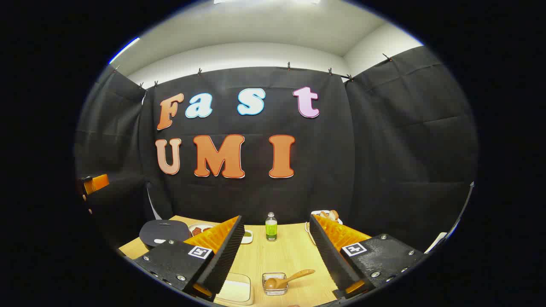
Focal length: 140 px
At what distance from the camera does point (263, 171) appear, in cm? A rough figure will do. About 90 cm
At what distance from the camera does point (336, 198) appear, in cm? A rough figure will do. About 93 cm
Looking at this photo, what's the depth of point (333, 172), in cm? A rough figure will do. About 93 cm
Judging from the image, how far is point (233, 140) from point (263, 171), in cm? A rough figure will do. About 31 cm
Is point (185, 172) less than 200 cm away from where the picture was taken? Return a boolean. True
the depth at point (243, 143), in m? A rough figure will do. About 0.89 m
